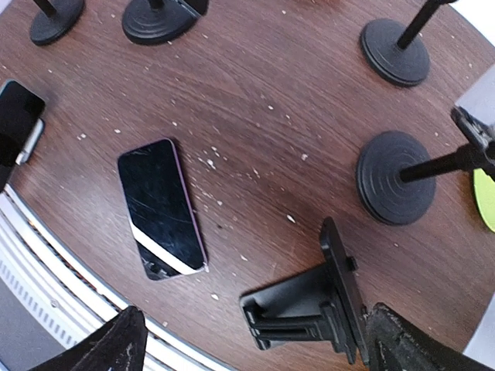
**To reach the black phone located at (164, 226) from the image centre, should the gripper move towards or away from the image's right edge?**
away from

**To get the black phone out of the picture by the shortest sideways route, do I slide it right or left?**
left

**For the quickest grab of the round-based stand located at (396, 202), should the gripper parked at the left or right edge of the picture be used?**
right

